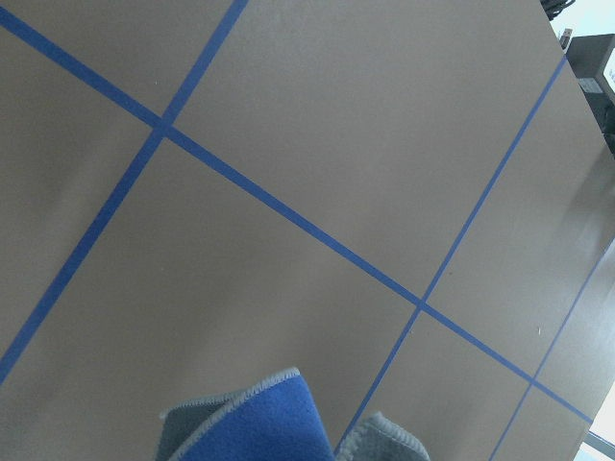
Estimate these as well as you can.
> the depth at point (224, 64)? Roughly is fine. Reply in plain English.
Point (224, 64) sits 0.36 metres from the camera.
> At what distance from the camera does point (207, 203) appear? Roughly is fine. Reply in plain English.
Point (207, 203) has a depth from the camera of 0.39 metres.
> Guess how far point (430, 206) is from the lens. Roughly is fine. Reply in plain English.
The z-distance from the camera to point (430, 206) is 0.55 metres.
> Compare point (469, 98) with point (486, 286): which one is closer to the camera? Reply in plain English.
Point (469, 98) and point (486, 286) differ in depth, and the closer of them is point (469, 98).
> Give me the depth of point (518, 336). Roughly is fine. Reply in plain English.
Measured from the camera, point (518, 336) is 0.75 metres away.
